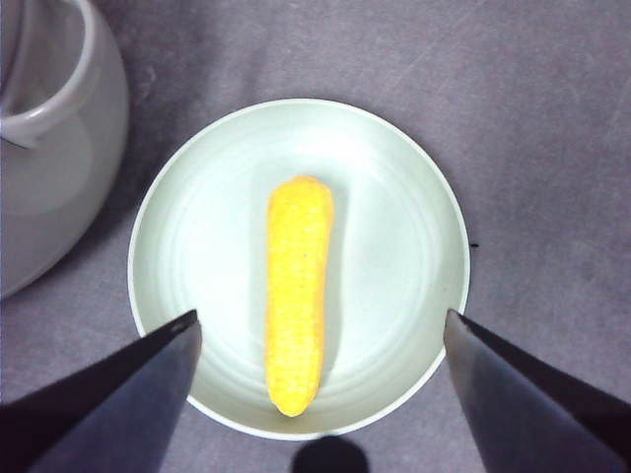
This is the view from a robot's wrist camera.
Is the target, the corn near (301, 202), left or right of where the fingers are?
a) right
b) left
b
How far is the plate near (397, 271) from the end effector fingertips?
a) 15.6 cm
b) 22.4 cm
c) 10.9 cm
a
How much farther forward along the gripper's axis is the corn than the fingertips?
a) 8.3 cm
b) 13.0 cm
b
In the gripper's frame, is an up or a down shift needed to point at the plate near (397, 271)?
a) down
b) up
a
